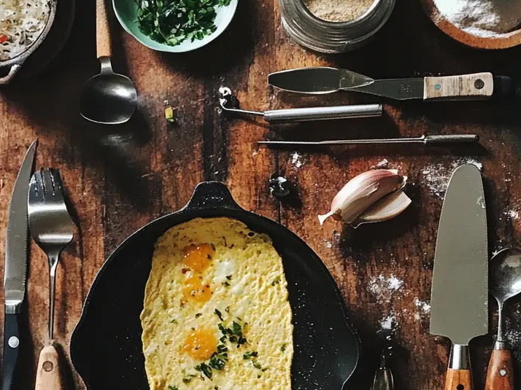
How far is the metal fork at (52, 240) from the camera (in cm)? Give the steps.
Opposite edges: (28, 192), (54, 337)
Real size across the view ≈ 10.9 cm
Size in pixels = sqrt((54 - 28)^2 + (337 - 192)^2) = 147 px
Focal length ≈ 800 px
Distance = focal length * real size / size in pixels = 800 * 10.9 / 147 = 59.3 cm
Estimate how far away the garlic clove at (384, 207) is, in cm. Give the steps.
Opposite edges: (354, 227), (407, 195)
Real size across the view ≈ 4.5 cm
Size in pixels = sqrt((407 - 354)^2 + (227 - 195)^2) = 62 px
Distance = focal length * real size / size in pixels = 800 * 4.5 / 62 = 58.1 cm
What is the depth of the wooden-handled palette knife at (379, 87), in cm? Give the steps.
Opposite edges: (267, 80), (493, 89)
Real size across the view ≈ 16.7 cm
Size in pixels = sqrt((493 - 267)^2 + (89 - 80)^2) = 226 px
Distance = focal length * real size / size in pixels = 800 * 16.7 / 226 = 59.1 cm
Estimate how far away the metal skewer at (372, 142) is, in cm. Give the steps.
Opposite edges: (258, 142), (479, 139)
Real size across the view ≈ 16.5 cm
Size in pixels = sqrt((479 - 258)^2 + (142 - 139)^2) = 221 px
Distance = focal length * real size / size in pixels = 800 * 16.5 / 221 = 59.7 cm
